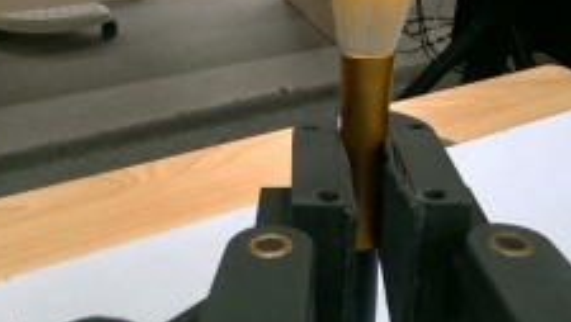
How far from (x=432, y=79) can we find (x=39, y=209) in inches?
49.75

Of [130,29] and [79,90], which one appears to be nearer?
[79,90]

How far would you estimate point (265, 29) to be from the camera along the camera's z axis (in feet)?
6.254

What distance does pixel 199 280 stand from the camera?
1.125 ft

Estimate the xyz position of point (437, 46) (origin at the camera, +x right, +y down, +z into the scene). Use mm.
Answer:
(535, -401, 1895)

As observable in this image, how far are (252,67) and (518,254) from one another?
1.677 meters

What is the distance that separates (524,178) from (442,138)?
0.289 feet

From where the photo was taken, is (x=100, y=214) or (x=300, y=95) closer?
(x=100, y=214)

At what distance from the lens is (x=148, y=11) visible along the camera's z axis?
1.963 m

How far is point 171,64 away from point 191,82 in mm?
119

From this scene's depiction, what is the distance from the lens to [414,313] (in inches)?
3.28

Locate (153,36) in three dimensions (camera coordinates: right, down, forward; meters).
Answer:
(-0.435, -0.413, 1.815)

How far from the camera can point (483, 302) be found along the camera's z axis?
66 millimetres

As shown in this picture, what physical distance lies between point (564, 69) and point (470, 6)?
36.17 inches

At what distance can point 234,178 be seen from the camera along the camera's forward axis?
17.45 inches

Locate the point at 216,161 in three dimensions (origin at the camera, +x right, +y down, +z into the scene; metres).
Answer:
(-0.056, -0.001, 0.459)

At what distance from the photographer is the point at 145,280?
13.42 inches

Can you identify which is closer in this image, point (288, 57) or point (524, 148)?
point (524, 148)

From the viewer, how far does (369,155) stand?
0.336 feet

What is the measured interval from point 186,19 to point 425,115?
1.559m

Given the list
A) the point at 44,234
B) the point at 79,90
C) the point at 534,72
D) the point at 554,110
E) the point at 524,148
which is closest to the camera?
the point at 44,234

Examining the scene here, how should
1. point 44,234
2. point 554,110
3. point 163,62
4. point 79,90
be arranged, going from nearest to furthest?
point 44,234, point 554,110, point 79,90, point 163,62

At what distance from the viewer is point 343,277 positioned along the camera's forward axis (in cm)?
8.0
